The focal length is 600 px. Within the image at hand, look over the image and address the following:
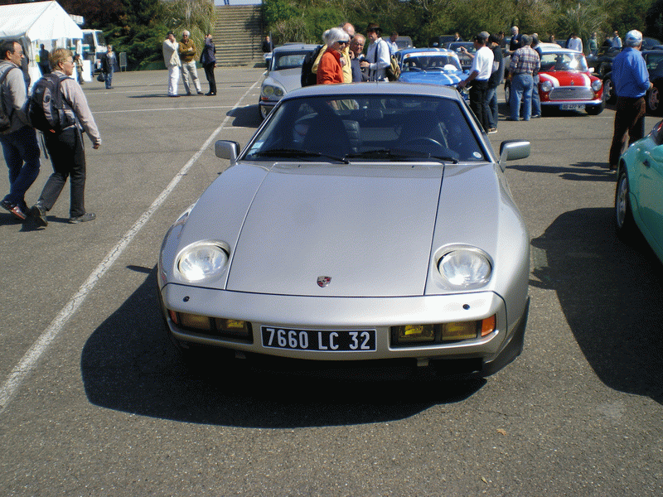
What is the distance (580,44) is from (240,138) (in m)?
16.2

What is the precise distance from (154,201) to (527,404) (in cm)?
489

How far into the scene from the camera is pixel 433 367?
2521 millimetres

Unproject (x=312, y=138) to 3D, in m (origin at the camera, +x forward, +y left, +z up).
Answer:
(3.86, 0.13, 0.71)

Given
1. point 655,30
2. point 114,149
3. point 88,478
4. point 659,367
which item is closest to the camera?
point 88,478

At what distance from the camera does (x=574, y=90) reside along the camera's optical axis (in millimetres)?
12469

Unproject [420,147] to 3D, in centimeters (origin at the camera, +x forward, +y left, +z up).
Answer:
(374, -56, 63)

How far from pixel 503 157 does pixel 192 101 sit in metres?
13.9

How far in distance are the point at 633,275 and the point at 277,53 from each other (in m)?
11.0

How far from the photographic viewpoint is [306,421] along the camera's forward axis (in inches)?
105

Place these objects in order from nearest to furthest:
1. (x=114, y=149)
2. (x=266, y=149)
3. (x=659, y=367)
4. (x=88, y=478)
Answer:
1. (x=88, y=478)
2. (x=659, y=367)
3. (x=266, y=149)
4. (x=114, y=149)

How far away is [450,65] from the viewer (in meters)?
13.8

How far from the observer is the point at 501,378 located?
2988 millimetres

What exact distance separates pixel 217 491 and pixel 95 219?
437 centimetres

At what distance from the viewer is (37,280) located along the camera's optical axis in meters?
4.41

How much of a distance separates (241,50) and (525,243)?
36.5 metres

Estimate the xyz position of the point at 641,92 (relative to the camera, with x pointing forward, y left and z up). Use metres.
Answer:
(6.79, -3.53, 1.78)

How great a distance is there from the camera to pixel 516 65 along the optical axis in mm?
11562

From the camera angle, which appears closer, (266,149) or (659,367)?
(659,367)

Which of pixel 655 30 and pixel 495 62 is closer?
pixel 495 62

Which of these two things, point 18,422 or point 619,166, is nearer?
point 18,422

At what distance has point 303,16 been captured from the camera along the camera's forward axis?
37406mm

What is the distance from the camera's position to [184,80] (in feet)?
58.4
